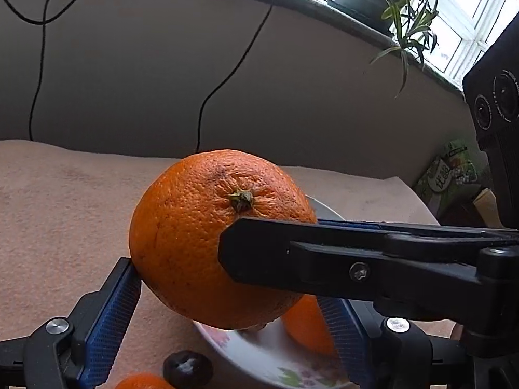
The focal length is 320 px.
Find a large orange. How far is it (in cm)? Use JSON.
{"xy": [203, 244], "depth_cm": 9.4}
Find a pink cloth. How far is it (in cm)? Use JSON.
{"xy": [1, 208], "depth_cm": 19.3}
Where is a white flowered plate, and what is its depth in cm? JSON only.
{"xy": [286, 376], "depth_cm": 15.4}
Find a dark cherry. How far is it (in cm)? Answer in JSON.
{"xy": [189, 371], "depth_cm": 14.8}
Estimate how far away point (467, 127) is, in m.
0.715
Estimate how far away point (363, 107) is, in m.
0.544
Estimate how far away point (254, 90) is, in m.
0.447
